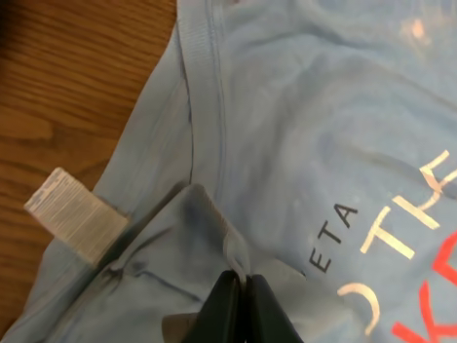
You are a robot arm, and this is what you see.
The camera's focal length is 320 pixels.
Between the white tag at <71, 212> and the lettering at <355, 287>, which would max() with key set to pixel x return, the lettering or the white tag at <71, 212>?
the lettering
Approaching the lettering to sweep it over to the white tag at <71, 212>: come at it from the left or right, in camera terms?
right
